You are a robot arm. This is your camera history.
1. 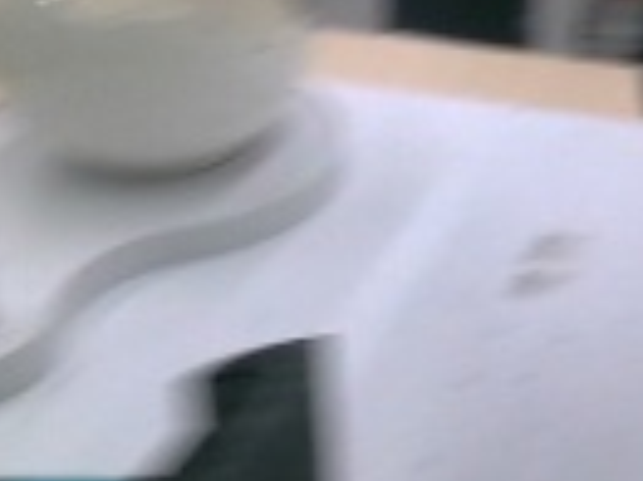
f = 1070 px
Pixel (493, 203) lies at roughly 47cm from the camera.
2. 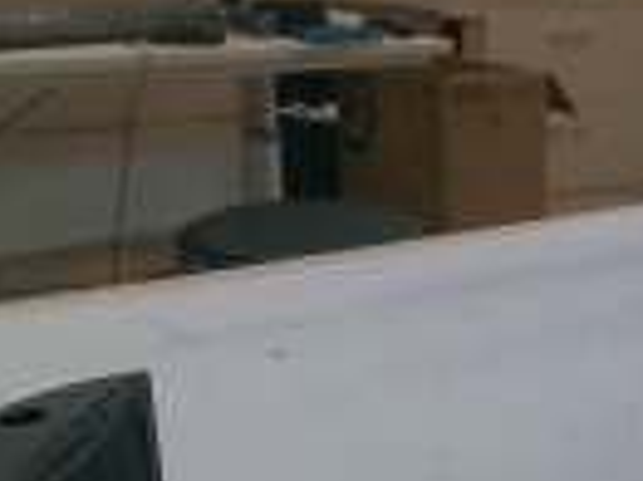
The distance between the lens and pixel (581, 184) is 308cm.
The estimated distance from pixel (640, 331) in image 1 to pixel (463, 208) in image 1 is 11cm.
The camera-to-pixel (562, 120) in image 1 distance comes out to 54cm.
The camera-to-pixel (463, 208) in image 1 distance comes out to 47cm.
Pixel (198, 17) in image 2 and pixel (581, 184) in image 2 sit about 165cm from each other.
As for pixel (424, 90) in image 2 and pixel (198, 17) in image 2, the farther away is pixel (424, 90) in image 2.
